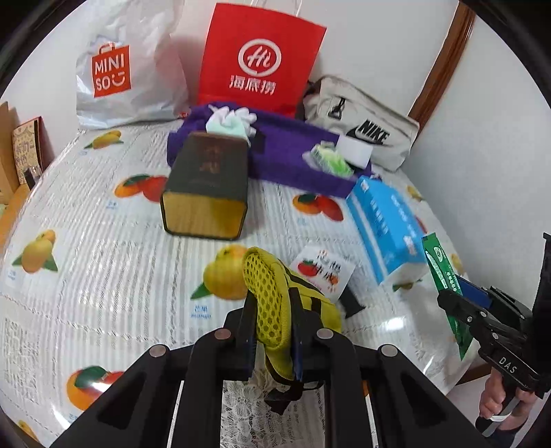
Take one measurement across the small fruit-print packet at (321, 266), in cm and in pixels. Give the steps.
Real size: about 6.6 cm
Endpoints: (301, 250), (346, 285)
Size in pixels = sqrt((346 - 301)^2 + (285 - 250)^2) = 57 px
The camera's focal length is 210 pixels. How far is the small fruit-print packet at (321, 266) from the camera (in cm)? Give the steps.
Distance = focal length * real size / size in pixels = 210 * 6.6 / 57 = 24.3 cm
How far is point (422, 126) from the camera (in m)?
0.562
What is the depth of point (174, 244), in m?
0.203
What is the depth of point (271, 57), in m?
0.307
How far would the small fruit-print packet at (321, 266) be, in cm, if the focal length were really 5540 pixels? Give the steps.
Distance = focal length * real size / size in pixels = 5540 * 6.6 / 57 = 641.5 cm
